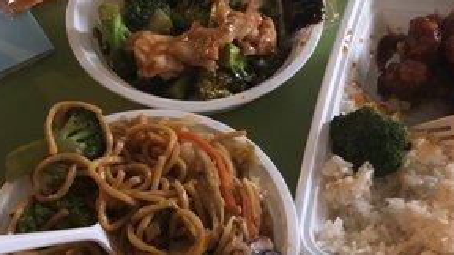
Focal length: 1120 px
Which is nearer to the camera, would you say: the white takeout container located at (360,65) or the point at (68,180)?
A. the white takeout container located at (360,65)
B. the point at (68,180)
B
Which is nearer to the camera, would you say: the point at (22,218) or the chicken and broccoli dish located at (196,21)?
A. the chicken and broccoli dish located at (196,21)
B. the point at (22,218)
B
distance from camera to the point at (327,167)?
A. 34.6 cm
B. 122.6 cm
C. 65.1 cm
C
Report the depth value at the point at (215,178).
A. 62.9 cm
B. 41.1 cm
A
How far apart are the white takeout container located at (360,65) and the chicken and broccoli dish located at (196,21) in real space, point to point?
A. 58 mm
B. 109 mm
B
